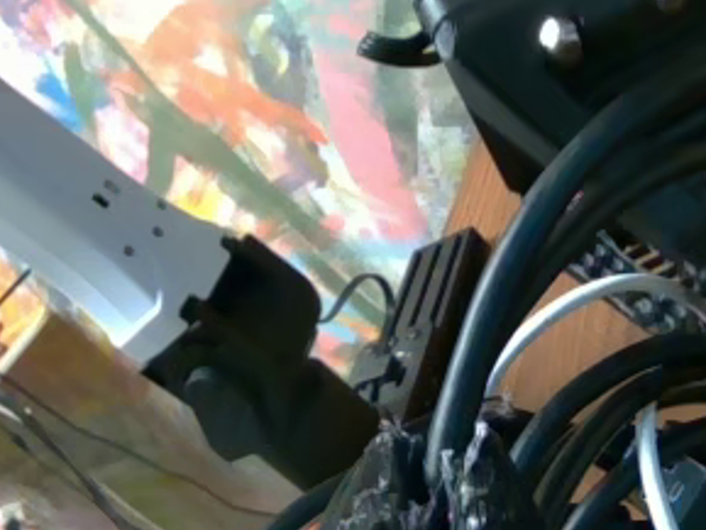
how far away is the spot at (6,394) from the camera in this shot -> 1535 mm.
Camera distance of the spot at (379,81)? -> 996 mm.
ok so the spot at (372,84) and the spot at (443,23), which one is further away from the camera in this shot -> The spot at (372,84).
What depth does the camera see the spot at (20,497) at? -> 1751 mm.
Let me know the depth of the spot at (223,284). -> 409 mm.
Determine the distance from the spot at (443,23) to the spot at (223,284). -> 283 mm.
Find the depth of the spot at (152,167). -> 1240 mm.
